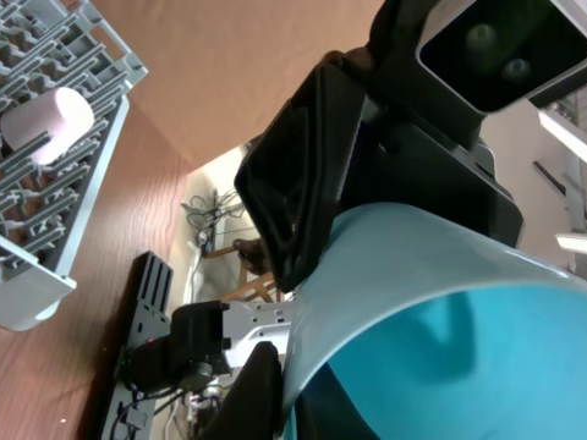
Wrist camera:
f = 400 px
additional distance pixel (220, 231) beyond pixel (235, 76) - 189cm
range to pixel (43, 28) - 61cm
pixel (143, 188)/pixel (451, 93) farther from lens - pixel (143, 188)
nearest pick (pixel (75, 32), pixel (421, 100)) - pixel (421, 100)
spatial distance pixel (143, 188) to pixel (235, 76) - 30cm
